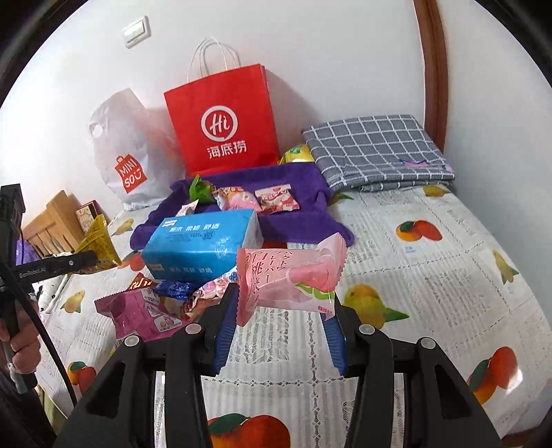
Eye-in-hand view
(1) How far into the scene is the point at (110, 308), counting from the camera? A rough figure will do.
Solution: I'd say 18 centimeters.
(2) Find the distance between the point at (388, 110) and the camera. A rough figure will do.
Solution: 47 centimeters or so.
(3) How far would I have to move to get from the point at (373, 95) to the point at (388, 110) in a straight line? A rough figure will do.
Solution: About 6 centimeters.
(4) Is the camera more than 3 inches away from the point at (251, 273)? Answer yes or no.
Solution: yes
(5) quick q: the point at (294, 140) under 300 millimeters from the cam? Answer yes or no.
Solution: no
